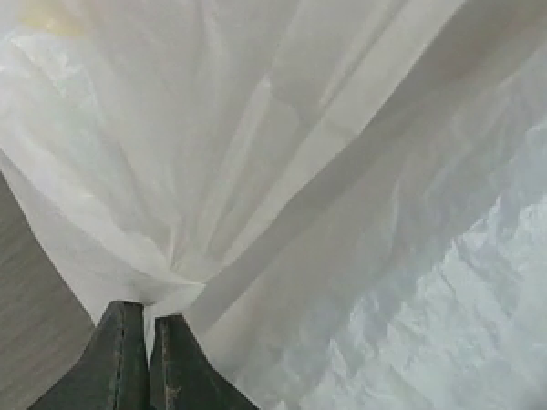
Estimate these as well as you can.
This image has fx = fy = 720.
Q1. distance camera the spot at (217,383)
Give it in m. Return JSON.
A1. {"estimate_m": 0.098}

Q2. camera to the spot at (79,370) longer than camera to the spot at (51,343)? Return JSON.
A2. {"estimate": false}

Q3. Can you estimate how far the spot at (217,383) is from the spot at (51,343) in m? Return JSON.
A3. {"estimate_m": 0.278}

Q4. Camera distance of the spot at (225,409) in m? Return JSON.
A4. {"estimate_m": 0.089}

